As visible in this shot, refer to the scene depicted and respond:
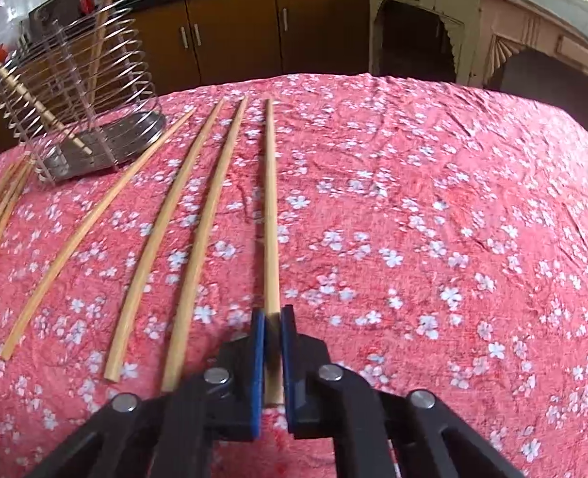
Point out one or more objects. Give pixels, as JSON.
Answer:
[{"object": "pale carved sideboard", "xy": [492, 25]}]

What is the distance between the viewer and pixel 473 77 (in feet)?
1.625

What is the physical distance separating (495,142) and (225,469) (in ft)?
1.013

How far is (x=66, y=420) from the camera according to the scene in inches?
3.46

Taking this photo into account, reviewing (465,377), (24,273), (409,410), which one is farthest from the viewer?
(24,273)

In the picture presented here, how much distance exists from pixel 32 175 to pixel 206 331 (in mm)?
281

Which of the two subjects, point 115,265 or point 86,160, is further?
point 86,160

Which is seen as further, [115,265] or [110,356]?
[115,265]

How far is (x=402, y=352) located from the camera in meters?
0.113

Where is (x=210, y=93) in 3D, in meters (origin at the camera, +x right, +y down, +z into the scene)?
(-0.086, -0.155, 0.281)

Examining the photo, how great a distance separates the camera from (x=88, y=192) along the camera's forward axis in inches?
7.50

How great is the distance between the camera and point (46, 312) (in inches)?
4.89

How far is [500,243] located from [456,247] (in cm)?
3.5

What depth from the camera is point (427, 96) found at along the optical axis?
0.277 metres

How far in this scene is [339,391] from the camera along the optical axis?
0.070 meters

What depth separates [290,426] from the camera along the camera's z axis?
66mm

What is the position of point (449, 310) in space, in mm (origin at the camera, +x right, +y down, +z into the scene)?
(73, 33, 123)

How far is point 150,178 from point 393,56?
40.00 inches
